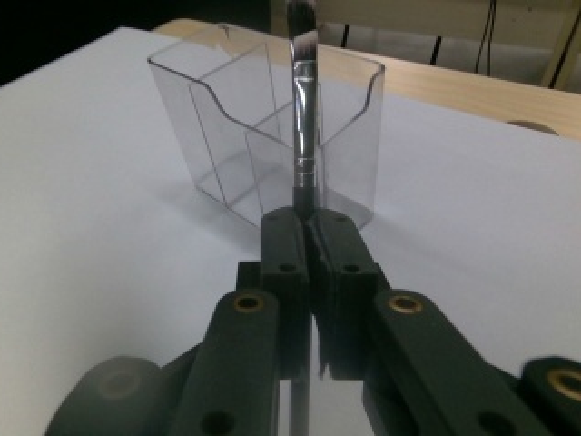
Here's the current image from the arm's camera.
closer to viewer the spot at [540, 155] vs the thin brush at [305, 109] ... the thin brush at [305, 109]
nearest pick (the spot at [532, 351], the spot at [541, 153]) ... the spot at [532, 351]
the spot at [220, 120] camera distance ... 0.205 m
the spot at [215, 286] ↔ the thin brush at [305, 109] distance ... 0.167 m
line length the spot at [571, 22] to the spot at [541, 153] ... 1.178 m
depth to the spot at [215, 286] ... 0.232 m
